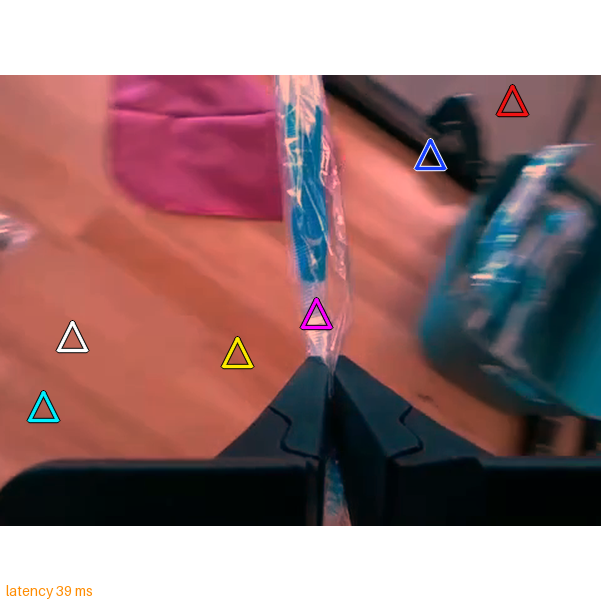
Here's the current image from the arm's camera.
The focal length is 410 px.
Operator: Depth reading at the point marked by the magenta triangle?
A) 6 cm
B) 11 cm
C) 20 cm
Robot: B) 11 cm
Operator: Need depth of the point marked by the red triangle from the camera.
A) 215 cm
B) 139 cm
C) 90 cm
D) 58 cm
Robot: A) 215 cm
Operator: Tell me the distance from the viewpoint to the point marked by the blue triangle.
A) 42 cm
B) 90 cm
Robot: A) 42 cm
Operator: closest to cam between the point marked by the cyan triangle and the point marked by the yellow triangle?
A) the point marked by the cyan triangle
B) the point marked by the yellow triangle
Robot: A) the point marked by the cyan triangle
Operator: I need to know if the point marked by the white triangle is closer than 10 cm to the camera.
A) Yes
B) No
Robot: B) No
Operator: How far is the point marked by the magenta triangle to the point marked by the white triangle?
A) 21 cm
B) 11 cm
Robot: A) 21 cm
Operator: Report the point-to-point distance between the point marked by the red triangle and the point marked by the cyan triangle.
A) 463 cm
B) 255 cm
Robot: B) 255 cm
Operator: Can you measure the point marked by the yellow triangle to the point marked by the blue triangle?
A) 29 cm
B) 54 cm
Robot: A) 29 cm
